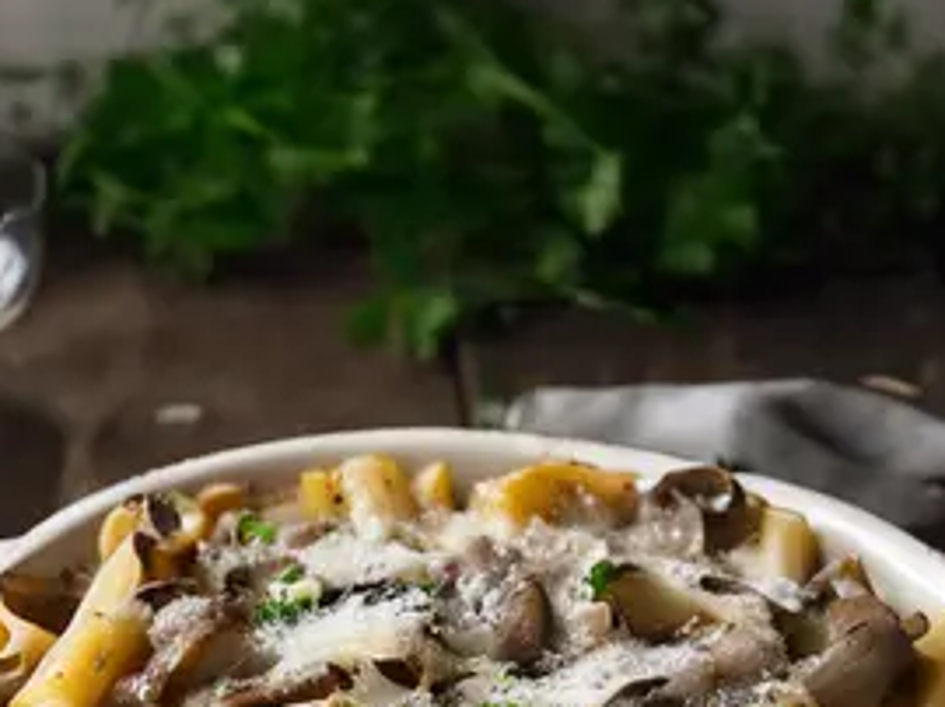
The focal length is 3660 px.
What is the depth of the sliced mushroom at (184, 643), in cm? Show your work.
Edges: (208, 597), (139, 703)
Real size ≈ 7.3 cm
Size in the image = sqrt((208 - 139)^2 + (703 - 597)^2) = 126 px
Depth = focal length * real size / size in the image = 3660 * 7.3 / 126 = 212.0 cm
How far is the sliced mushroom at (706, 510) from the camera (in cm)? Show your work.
Edges: (642, 505), (754, 505)
Real size ≈ 6.8 cm
Size in the image = 754 - 642 = 112 px
Depth = focal length * real size / size in the image = 3660 * 6.8 / 112 = 222.2 cm
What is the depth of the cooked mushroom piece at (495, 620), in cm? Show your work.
Edges: (437, 625), (552, 625)
Real size ≈ 6.7 cm
Size in the image = 552 - 437 = 115 px
Depth = focal length * real size / size in the image = 3660 * 6.7 / 115 = 213.2 cm
